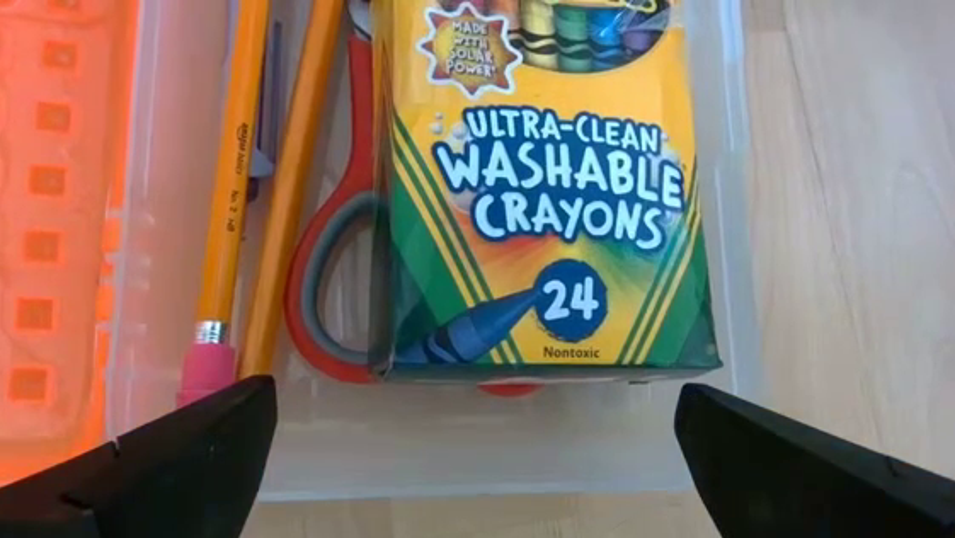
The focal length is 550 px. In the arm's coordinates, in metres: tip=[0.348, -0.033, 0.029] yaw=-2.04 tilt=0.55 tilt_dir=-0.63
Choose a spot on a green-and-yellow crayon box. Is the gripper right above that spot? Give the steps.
Green-and-yellow crayon box: at (542, 273)
Where the gripper would land: (452, 410)
Error right in the picture ≈ 0.011 m
Error up in the picture ≈ 0.026 m
Picture right, in the arm's axes = (cos(yaw), sin(yaw)) = (cos(-2.04), sin(-2.04)) = (-0.452, -0.892)
Picture up, in the arm's axes = (-sin(yaw), cos(yaw)) = (0.892, -0.452)
Move = error right × picture right + error up × picture up = 0.011 × (-0.452, -0.892) + 0.026 × (0.892, -0.452) = (0.018, -0.022) m
Goal = tip + move = (0.348, -0.033) + (0.018, -0.022) = (0.366, -0.055) m
Length of the move = √(0.018² + (-0.022)²) = 0.028 m
Lined up (within 0.02 m)? 0.028 ≥ 0.02, so no
